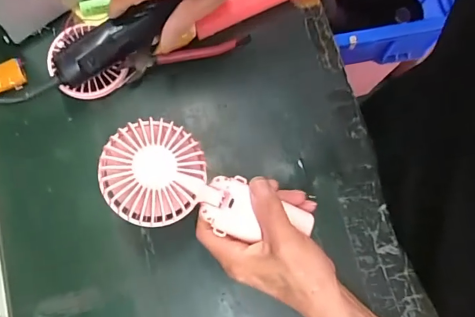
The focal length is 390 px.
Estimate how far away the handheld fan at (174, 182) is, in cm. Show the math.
Endpoints: (137, 120), (308, 235)
Real span ≈ 17.3 cm
Span in pixels = √((308 − 137)² + (235 − 120)²) = 206 px
Distance from the camera = focal length × real span ÷ span in pixels = 390 × 17.3 ÷ 206 = 32.8 cm
